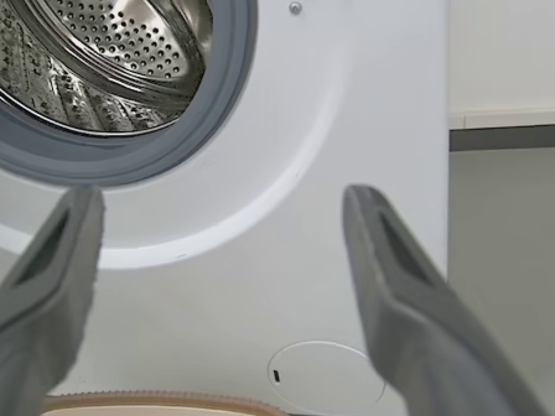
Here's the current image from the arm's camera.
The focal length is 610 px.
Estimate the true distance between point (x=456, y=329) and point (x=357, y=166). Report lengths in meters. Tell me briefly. A straight line from point (x=456, y=329) to point (x=357, y=166) would be 0.397 meters long.
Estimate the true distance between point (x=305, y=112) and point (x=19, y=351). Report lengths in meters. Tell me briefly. A straight line from point (x=305, y=112) to point (x=19, y=351) would be 0.409 meters long.
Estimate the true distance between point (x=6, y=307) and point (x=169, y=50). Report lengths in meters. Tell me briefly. A straight line from point (x=6, y=307) to point (x=169, y=50) would be 0.794 meters long.
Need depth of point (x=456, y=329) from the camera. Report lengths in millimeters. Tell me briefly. Looking through the camera, point (x=456, y=329) is about 83 millimeters away.
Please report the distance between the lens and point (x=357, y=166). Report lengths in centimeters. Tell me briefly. Point (x=357, y=166) has a depth from the camera of 47.5 centimeters.
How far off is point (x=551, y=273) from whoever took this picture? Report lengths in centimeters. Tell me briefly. From where the picture was taken, point (x=551, y=273) is about 84.0 centimeters away.
